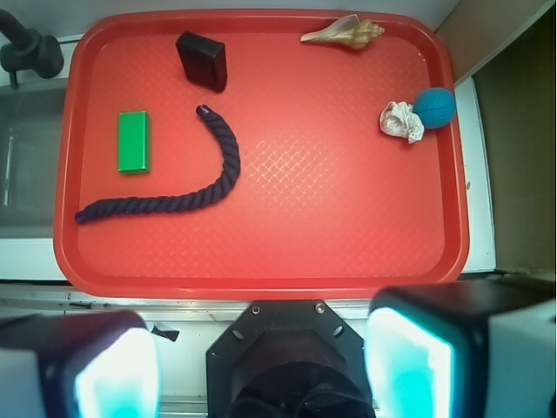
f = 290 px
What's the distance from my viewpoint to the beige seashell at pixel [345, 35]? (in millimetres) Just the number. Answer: 300
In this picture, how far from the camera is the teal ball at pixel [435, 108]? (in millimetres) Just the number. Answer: 273
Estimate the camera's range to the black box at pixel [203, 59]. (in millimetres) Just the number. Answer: 264
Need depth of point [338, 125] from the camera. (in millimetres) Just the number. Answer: 300
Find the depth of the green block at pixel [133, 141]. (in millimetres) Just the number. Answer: 282
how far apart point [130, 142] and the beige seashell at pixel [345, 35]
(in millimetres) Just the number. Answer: 253
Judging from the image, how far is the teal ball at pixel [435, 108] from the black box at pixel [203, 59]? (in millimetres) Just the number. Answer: 230
